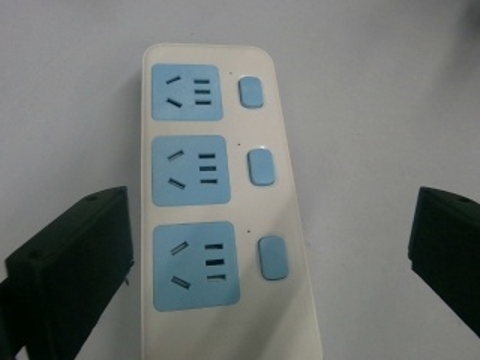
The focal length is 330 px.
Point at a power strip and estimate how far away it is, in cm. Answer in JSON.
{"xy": [228, 303], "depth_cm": 13.3}
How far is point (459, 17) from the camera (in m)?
0.27
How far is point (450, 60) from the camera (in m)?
0.25
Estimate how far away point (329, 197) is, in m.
0.19
